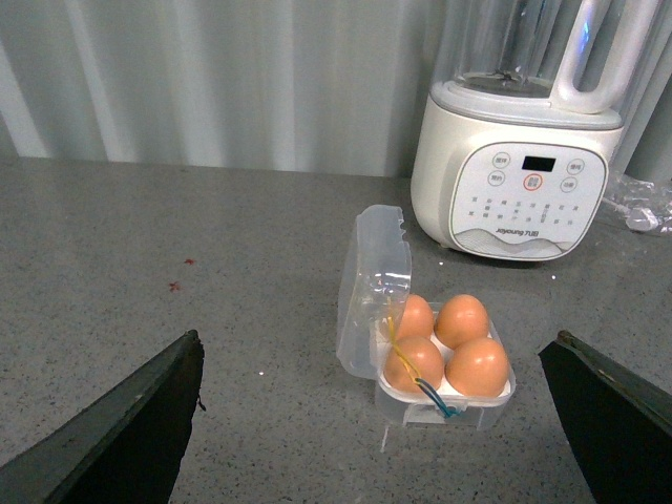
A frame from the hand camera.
In a 180-degree rotated copy of this photo, is the gripper to the left of the white blender located at x=519, y=142?
no
In the camera's view, shifting the gripper which way, left or right, would widen the sideways gap to the smooth orange-brown egg located at x=418, y=349?
left
Suppose the frame were flipped horizontally; would the white blender located at x=519, y=142 then be rightward of the smooth orange-brown egg located at x=418, y=349?
no
